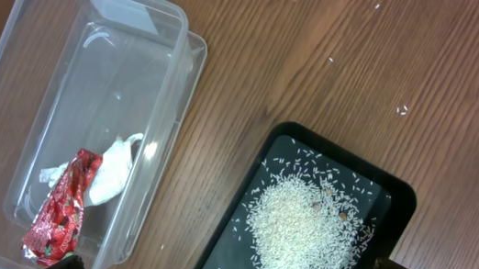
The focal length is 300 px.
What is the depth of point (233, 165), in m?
0.390
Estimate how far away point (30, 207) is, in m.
0.400
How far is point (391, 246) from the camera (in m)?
0.340
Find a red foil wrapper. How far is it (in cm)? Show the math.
Pixel: (65, 213)
Edges: (37, 263), (100, 156)
Size in the image = √((100 − 37)² + (263 − 156)²) = 124 px
True size ≈ 13.2 cm
Depth = focal length × true size ÷ size in the image = 300 × 13.2 ÷ 124 = 31.9 cm
